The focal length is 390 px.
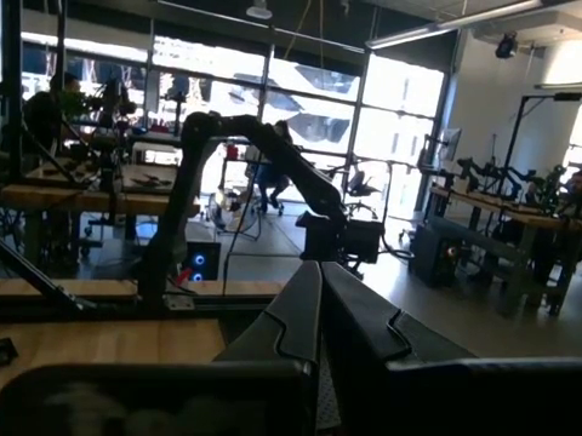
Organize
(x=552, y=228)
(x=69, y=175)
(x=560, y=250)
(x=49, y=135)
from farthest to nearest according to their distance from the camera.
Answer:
(x=560, y=250) → (x=552, y=228) → (x=49, y=135) → (x=69, y=175)

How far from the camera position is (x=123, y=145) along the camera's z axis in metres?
1.76

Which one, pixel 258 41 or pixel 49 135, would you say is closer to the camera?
pixel 49 135

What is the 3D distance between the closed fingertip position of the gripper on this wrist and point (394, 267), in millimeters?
4126

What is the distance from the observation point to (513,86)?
507.6cm

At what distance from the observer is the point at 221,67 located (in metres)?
4.47

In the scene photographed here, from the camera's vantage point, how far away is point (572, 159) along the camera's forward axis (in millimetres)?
4553

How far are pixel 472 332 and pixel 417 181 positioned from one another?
2636mm

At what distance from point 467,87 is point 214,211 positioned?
3540 mm

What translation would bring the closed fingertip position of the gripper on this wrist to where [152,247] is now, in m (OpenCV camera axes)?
(-0.275, 0.039, 0.644)

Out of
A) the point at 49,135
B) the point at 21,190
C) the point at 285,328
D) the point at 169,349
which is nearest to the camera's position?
the point at 285,328

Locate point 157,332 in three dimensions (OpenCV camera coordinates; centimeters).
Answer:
(-25.2, 21.5, 74.2)

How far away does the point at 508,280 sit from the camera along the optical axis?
133.37 inches

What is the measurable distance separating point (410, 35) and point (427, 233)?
2276 mm

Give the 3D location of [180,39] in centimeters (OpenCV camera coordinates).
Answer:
(-121.9, -196.4, 430.5)

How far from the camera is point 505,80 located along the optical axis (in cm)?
502.8

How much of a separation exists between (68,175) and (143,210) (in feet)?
1.49

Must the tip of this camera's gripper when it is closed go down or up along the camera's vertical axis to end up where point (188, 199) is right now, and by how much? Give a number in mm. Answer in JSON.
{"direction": "up", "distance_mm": 53}

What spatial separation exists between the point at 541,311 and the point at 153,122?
14.151 ft

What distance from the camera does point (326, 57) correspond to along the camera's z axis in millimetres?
4726

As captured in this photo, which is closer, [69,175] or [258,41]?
[69,175]

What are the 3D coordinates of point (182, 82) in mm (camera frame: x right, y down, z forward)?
(-1220, -1520, 4420)

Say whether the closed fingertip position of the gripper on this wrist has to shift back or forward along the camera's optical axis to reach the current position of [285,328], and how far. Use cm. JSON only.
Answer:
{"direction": "back", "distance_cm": 4.0}

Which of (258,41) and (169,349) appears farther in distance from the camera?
(258,41)

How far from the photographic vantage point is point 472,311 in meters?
3.25

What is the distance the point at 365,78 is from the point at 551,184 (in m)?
2.47

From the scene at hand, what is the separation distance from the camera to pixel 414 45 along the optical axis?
16.040ft
